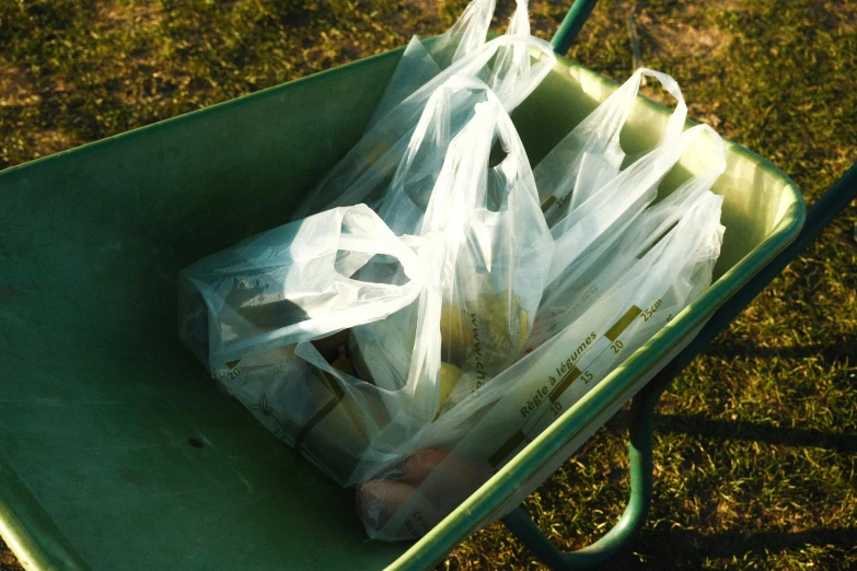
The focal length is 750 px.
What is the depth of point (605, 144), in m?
1.04
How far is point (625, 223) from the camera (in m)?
0.96
